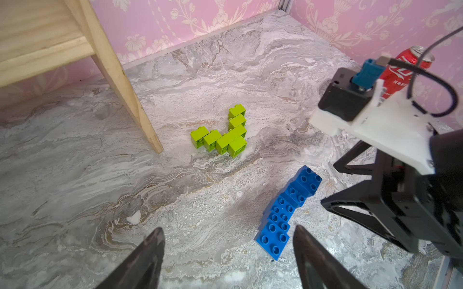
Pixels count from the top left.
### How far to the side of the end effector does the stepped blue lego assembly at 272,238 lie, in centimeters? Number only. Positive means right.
+5.4

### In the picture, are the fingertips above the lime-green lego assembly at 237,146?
no

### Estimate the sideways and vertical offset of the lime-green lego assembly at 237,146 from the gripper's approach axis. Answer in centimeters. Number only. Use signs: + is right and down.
+1.4, +5.8

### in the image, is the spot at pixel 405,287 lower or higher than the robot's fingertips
lower

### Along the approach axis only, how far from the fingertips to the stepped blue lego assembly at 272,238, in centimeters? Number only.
6.8

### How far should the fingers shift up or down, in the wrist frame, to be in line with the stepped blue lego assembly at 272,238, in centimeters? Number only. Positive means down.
+10.5

